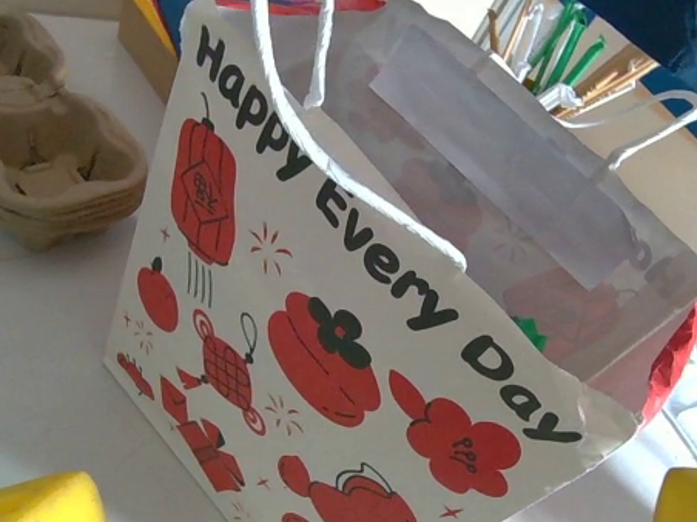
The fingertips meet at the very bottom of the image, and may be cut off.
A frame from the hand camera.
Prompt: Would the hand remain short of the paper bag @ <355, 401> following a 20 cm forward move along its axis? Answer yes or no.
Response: No

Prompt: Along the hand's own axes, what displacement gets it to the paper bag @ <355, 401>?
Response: Left 0.7 cm / down 6.9 cm / forward 11.6 cm

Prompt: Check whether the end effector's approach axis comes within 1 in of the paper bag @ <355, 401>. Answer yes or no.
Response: No

